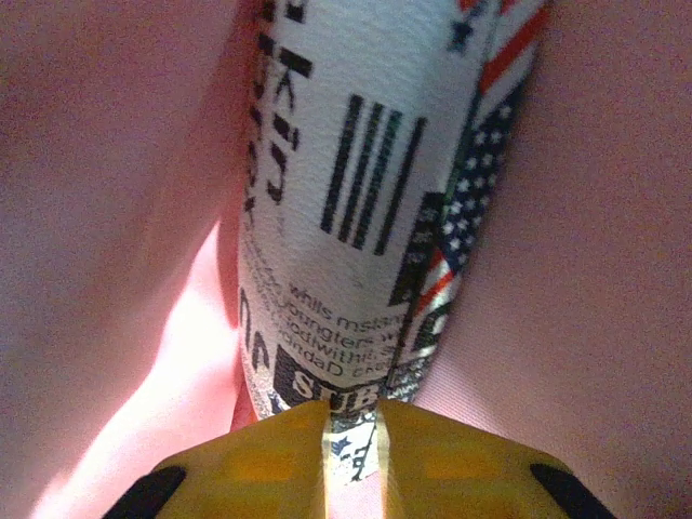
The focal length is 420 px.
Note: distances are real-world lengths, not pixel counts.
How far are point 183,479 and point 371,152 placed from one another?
0.056 meters

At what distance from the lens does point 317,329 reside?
0.084 meters

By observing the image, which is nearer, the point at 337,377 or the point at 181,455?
the point at 181,455

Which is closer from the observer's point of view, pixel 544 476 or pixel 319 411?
pixel 544 476

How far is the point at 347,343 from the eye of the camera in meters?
0.085

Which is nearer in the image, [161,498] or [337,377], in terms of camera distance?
[161,498]

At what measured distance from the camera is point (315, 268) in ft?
0.258

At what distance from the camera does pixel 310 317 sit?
8.4 centimetres

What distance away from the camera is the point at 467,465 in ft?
0.214

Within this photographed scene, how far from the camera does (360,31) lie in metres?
0.058

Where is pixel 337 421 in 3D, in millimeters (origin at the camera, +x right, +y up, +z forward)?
(-2, -36, 96)

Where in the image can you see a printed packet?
[356, 215]

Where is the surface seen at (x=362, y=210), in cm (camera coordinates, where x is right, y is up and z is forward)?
(0.3, 0.9, 7.1)

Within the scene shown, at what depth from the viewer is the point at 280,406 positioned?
10.2cm

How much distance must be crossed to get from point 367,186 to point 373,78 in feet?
0.054

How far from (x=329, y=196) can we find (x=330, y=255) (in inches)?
0.44

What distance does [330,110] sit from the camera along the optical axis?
6.4cm
